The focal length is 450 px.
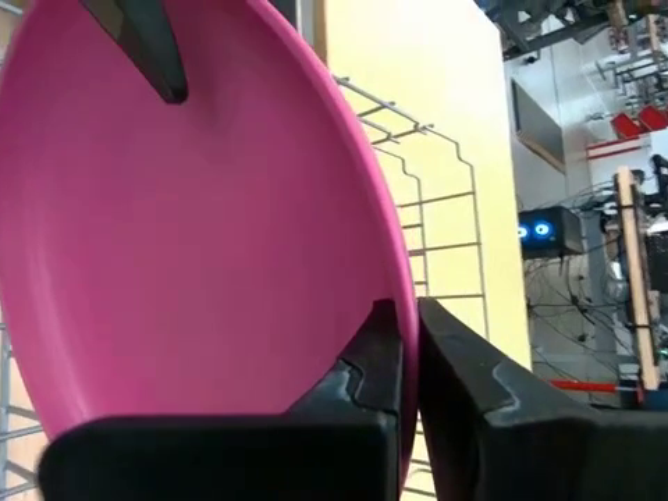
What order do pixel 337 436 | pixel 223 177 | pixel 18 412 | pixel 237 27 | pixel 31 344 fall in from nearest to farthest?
pixel 337 436 → pixel 237 27 → pixel 223 177 → pixel 31 344 → pixel 18 412

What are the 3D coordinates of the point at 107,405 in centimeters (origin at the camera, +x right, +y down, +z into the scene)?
(-8.6, 5.9, 17.5)

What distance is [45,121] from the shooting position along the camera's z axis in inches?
6.47

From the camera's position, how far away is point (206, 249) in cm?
14.9

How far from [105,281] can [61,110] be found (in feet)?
0.207

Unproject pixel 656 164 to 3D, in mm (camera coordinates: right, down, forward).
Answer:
(2038, -542, 2740)

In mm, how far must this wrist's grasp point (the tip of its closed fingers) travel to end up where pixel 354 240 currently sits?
24

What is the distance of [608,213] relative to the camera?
2.771 metres

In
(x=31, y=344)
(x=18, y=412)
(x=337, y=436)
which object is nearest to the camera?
(x=337, y=436)

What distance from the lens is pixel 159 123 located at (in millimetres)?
147

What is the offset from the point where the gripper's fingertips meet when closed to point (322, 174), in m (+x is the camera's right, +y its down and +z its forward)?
(-0.018, -0.037, 0.007)

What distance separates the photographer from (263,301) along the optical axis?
0.462 feet

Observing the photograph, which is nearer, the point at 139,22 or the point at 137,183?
the point at 139,22

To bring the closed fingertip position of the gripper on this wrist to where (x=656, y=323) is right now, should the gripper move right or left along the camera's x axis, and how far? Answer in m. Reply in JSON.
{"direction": "right", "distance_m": 1.854}

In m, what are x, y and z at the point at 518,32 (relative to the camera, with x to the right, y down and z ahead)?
(1.305, -1.540, 3.108)

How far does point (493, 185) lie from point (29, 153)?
1.009 m

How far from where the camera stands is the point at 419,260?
28.60 inches

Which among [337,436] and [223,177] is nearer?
[337,436]

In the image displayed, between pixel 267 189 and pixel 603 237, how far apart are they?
129.35 inches

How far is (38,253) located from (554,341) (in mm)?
3522

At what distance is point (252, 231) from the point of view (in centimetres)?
13.7

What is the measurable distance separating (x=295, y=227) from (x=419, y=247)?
24.44 inches

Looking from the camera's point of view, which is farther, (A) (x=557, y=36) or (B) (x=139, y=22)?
(A) (x=557, y=36)

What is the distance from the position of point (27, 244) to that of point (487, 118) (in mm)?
1073

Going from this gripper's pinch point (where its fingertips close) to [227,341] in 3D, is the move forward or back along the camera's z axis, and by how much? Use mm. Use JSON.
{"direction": "forward", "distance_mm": 43}

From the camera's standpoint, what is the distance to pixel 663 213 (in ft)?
8.734

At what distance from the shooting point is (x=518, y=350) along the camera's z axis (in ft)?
3.413
